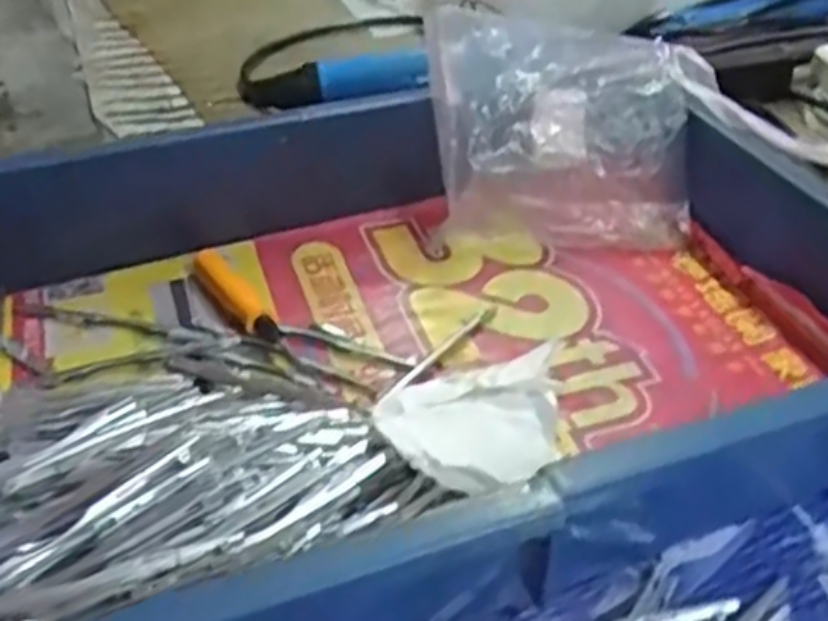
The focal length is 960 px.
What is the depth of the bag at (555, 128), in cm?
54.5
